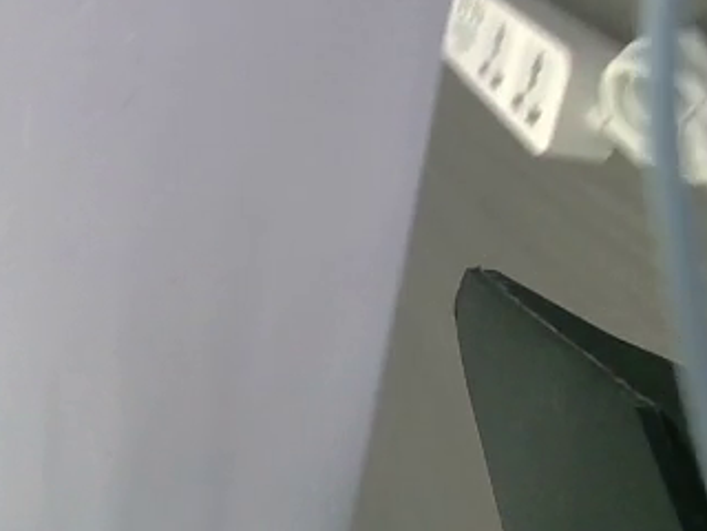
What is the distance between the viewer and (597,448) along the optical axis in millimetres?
89

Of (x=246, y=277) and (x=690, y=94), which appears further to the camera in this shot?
(x=246, y=277)

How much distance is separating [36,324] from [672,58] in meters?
0.556

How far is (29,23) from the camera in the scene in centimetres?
58.8

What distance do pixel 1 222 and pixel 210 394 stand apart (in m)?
0.234

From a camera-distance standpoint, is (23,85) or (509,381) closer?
(509,381)

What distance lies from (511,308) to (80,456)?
71.7cm

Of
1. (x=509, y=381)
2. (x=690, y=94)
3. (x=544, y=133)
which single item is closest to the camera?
(x=509, y=381)

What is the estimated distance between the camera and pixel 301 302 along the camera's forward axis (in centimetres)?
72.9

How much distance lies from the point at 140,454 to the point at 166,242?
210 millimetres

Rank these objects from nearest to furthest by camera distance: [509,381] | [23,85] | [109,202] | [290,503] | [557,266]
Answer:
[509,381] → [557,266] → [23,85] → [109,202] → [290,503]

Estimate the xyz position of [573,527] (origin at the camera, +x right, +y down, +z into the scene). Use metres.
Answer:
(0.022, 0.026, 0.096)

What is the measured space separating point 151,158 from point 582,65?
37.8cm

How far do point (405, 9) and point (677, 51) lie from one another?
1.191 feet

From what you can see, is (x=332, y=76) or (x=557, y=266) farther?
(x=332, y=76)

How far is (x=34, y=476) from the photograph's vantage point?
2.507ft

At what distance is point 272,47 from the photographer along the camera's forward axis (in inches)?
24.77

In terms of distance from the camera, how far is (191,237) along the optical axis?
2.252 feet

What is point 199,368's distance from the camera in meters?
0.743

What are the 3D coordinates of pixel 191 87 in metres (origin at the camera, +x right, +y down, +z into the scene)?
(-0.121, -0.133, 0.631)

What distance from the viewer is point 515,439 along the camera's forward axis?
11.2 cm

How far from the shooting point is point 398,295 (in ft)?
2.243

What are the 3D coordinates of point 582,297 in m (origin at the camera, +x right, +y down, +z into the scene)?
(0.101, 0.013, 0.414)
